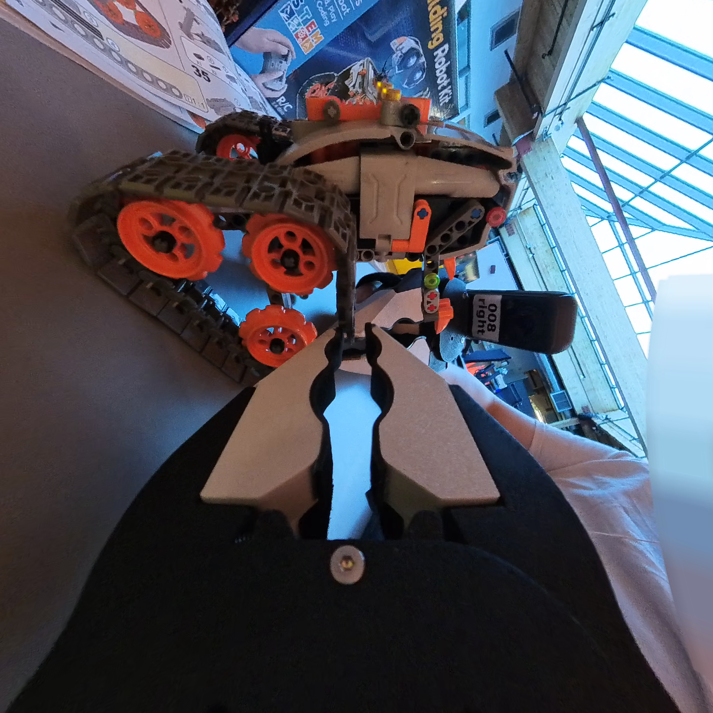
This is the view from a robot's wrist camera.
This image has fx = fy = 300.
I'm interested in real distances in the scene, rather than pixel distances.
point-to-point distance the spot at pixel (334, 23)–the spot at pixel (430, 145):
30.2 centimetres.
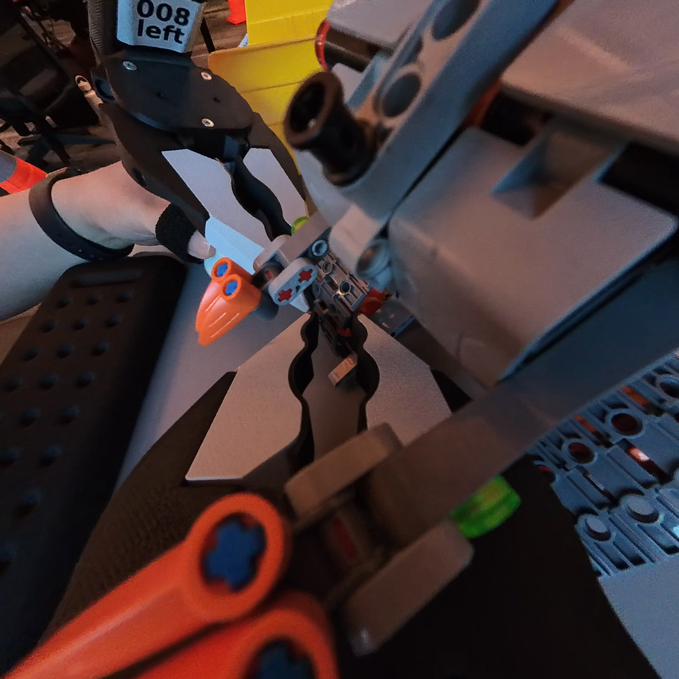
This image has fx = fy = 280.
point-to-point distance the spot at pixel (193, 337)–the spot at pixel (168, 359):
2.2 centimetres.
